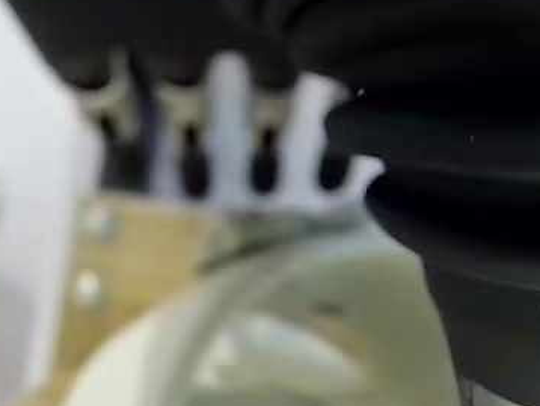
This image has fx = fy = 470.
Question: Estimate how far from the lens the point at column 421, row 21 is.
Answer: 6.0 centimeters

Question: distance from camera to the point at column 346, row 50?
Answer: 6.9 centimeters

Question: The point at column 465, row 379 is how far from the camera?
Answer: 8.4 centimeters

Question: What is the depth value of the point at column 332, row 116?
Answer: 7.4 centimeters

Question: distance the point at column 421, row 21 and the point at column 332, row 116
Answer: 1.9 centimeters

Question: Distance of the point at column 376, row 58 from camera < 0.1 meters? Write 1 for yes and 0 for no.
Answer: 1

